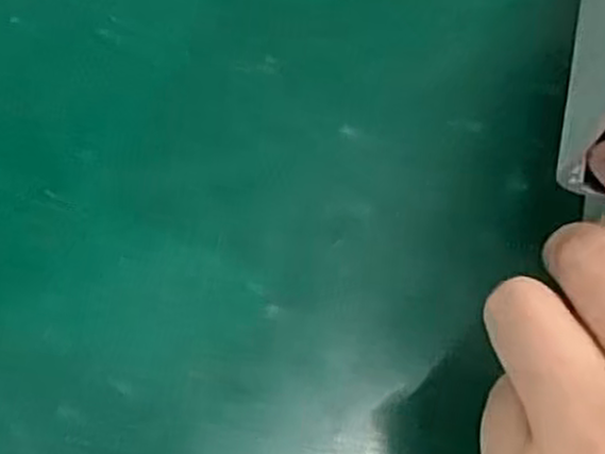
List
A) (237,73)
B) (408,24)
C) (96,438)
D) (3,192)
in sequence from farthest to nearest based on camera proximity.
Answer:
(408,24) → (237,73) → (3,192) → (96,438)

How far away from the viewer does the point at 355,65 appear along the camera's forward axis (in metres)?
0.277

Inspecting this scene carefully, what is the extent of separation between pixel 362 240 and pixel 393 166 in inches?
1.29

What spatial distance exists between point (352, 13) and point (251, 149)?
0.081 m

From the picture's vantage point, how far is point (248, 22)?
0.916 feet

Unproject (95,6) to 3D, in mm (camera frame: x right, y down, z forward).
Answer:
(-78, -83, 268)

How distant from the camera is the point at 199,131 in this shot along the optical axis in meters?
0.250

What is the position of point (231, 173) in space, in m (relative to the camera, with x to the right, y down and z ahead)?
(-0.024, -0.018, 0.243)

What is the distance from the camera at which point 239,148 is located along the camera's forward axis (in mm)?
249

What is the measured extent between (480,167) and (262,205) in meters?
0.077

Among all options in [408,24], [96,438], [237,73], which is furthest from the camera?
[408,24]

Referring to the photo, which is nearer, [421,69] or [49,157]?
[49,157]

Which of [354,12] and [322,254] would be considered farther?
[354,12]

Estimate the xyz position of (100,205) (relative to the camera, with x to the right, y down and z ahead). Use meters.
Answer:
(-0.064, -0.007, 0.230)

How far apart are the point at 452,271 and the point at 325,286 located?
39 millimetres

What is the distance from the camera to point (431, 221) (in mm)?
242

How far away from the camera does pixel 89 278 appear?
0.219 meters

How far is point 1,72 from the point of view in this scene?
0.816 ft

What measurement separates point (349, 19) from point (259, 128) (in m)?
0.068

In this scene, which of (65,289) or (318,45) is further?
(318,45)

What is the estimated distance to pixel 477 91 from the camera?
27.9 centimetres

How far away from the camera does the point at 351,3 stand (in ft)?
0.964
